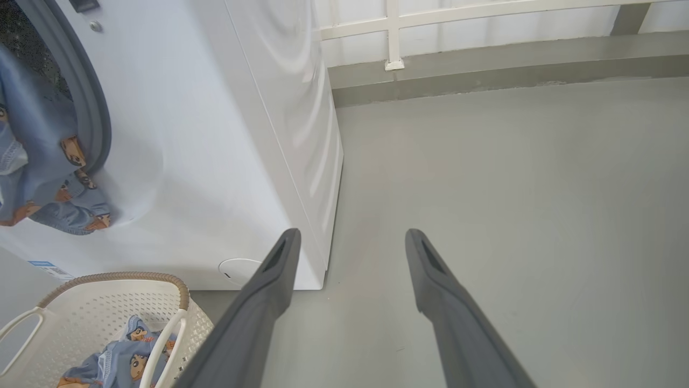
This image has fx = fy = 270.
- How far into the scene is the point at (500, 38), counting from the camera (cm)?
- It's 91.0 centimeters away.
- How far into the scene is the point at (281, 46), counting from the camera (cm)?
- It's 31.9 centimeters away.
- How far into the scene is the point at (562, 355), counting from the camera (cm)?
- It's 34.3 centimeters away.
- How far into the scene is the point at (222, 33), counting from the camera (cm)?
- It's 20.8 centimeters away.
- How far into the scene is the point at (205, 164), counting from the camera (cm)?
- It's 27.0 centimeters away.
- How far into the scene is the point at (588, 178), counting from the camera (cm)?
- It's 53.4 centimeters away.
